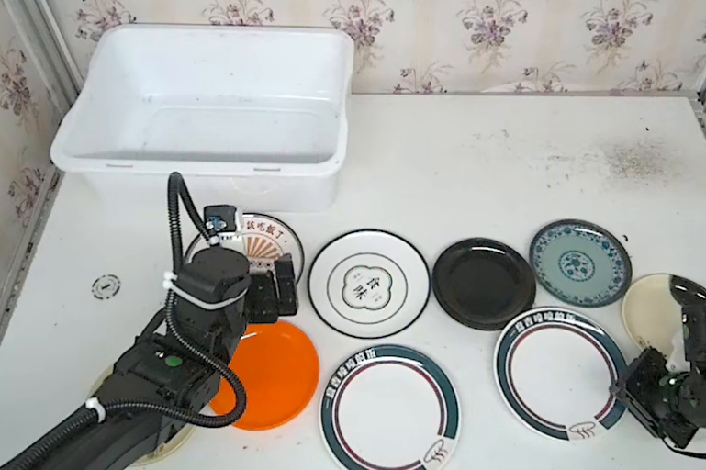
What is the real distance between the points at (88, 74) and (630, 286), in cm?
89.3
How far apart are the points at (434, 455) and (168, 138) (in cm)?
67.4
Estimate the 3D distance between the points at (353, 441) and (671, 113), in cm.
82.7
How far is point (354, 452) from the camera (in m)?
0.827
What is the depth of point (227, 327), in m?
0.654
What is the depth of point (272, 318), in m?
0.773
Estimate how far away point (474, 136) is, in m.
1.187
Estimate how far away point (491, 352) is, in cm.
89.7
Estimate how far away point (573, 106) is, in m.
1.250
